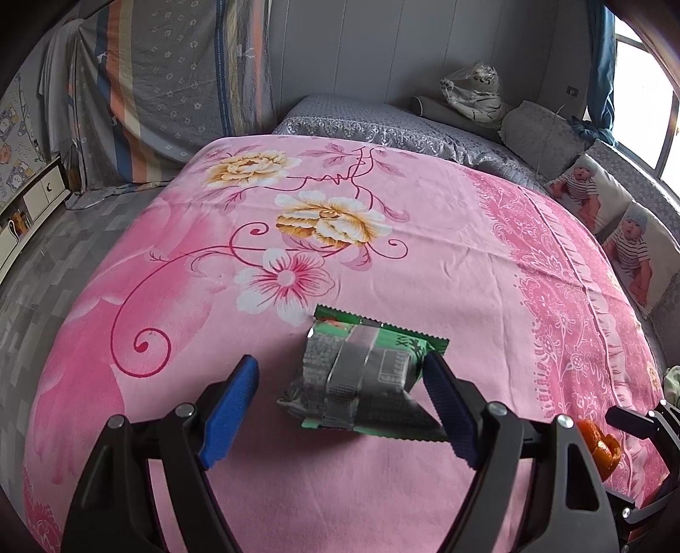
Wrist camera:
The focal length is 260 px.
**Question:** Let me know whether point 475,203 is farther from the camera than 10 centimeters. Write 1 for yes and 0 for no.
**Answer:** 1

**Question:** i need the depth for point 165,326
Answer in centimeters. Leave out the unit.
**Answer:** 13.5

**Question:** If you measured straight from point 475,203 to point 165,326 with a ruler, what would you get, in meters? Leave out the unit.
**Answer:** 0.341

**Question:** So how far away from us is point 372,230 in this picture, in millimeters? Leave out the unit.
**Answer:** 217

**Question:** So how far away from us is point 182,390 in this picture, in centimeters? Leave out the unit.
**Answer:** 11.4

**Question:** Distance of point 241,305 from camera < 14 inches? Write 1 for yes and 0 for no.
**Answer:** 1

